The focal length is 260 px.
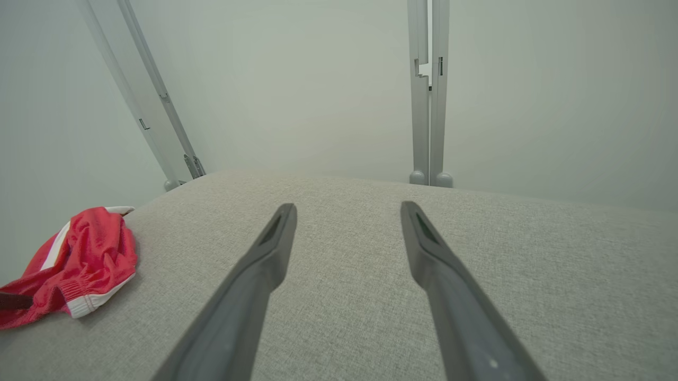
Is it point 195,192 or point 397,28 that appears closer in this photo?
point 195,192

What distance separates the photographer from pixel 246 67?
2.585ft

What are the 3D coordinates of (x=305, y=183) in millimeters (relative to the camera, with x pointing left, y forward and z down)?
(54, 429, -8)

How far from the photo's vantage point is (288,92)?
2.471 feet

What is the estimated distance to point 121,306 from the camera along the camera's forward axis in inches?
10.00

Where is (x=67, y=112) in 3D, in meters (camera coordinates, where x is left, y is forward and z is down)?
(0.719, 0.657, -0.201)

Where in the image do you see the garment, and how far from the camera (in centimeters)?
(85, 259), 27.5 centimeters

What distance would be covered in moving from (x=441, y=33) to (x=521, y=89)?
185 mm

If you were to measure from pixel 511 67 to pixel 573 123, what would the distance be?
15.2 centimetres

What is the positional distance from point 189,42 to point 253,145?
1.269ft

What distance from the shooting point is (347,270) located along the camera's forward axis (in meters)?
0.241

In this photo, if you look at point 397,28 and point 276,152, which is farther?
point 276,152

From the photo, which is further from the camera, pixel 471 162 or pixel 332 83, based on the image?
pixel 332 83

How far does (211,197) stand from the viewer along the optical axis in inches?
17.36

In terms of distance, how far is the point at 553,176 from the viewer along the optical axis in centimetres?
51.9

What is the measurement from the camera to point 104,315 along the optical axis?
0.813 feet

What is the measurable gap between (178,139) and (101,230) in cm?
93.2

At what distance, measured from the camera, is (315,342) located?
187mm
